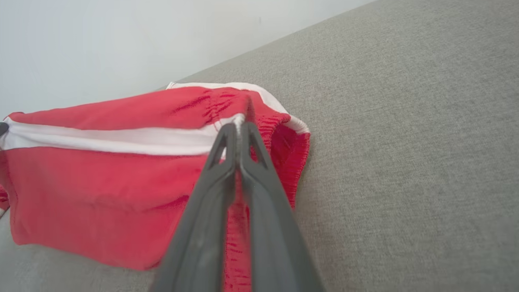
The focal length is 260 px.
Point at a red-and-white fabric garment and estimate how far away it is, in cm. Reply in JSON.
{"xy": [95, 163], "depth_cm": 21.4}
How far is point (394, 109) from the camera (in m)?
0.195
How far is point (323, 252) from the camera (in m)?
0.150
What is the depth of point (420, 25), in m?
0.261
